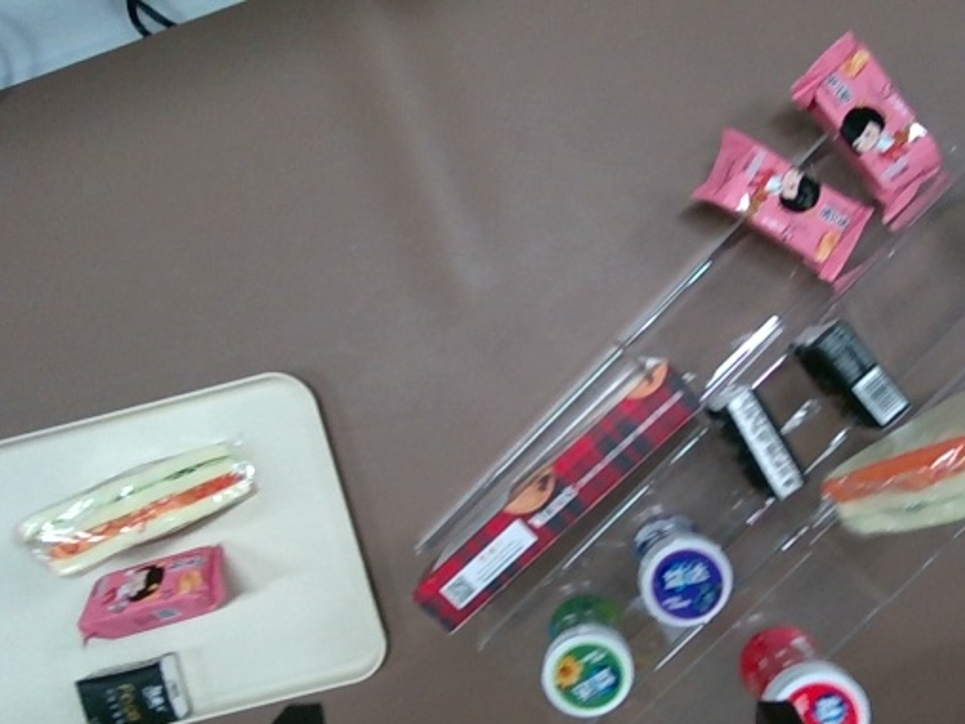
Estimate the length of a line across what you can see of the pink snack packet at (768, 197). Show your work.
Actual span ≈ 11.8 cm
Edge pixels: (714, 166), (854, 248)
Span in the image = sqrt((854 - 714)^2 + (248 - 166)^2) = 162 px
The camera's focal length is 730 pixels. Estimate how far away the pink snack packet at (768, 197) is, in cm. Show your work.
Distance = focal length * actual span / span in the image = 730 * 11.8 / 162 = 53.2 cm
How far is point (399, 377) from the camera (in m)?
0.594
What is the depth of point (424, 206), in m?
0.578
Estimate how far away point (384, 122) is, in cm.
57.0
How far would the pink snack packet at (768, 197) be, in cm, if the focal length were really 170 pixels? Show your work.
Distance = focal length * actual span / span in the image = 170 * 11.8 / 162 = 12.4 cm
